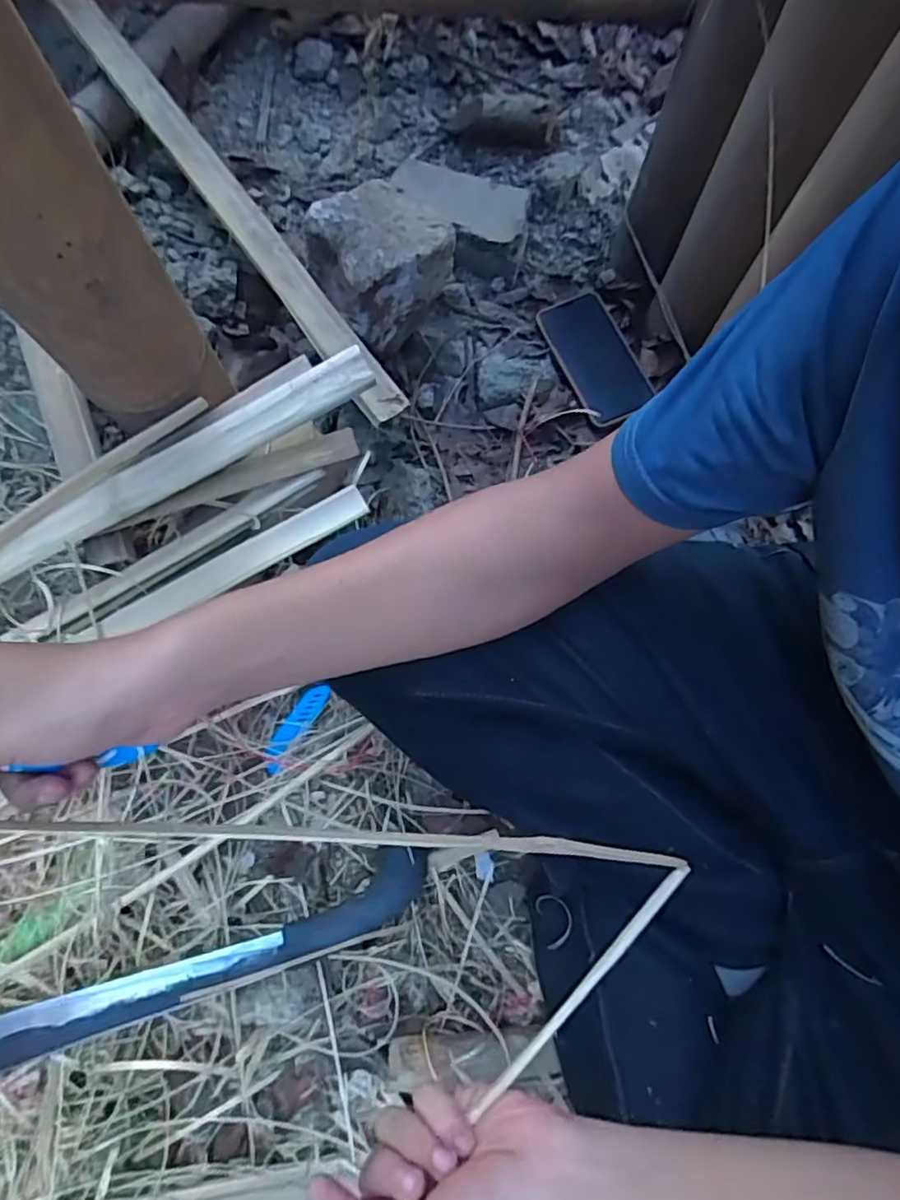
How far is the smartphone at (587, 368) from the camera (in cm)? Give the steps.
Opposite edges: (559, 303), (625, 419)
Actual span across the line of sight ≈ 14.8 cm
Span in the image = sqrt((625 - 559)^2 + (419 - 303)^2) = 133 px
Focal length ≈ 630 px
Depth = focal length * actual span / span in the image = 630 * 14.8 / 133 = 70.1 cm
